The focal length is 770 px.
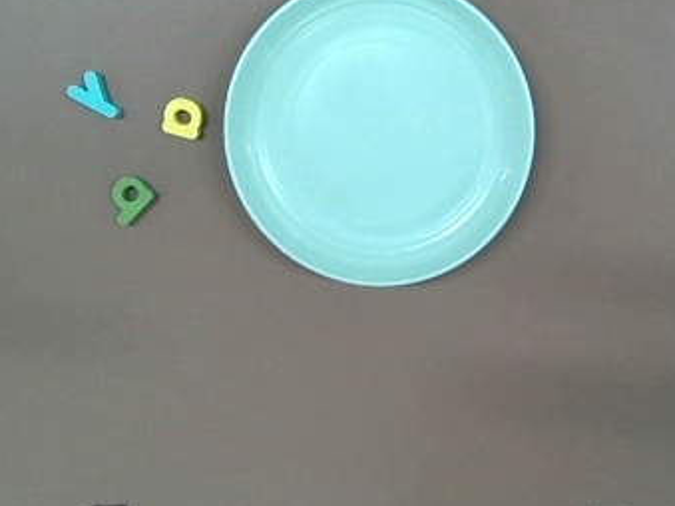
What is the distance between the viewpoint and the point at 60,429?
1.946 feet

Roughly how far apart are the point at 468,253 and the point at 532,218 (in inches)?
2.12

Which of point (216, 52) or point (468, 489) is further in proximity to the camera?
point (468, 489)

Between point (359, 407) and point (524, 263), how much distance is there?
15.9 centimetres

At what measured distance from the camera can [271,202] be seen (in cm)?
52.3

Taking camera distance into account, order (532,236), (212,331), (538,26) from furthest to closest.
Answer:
(212,331), (532,236), (538,26)

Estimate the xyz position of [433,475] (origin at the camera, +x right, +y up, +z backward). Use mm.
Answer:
(72, -166, -571)

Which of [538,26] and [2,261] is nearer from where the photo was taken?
[538,26]

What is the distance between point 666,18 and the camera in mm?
479

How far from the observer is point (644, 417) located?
54.2cm

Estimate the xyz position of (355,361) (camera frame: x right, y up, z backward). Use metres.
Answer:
(0.014, -0.078, -0.556)

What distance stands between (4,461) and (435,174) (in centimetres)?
38.8

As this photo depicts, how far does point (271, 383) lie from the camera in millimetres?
567

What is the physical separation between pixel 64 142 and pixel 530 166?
1.028 feet

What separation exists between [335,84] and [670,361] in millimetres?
305

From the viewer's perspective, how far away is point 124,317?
567 millimetres

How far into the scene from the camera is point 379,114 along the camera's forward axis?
0.510 meters

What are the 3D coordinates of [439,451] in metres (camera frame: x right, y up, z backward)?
(0.076, -0.146, -0.565)

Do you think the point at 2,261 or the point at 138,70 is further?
the point at 2,261

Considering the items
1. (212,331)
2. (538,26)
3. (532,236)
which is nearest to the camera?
(538,26)

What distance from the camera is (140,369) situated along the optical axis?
1.887 ft

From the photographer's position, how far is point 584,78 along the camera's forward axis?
19.42 inches

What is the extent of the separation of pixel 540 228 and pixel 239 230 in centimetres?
20.7
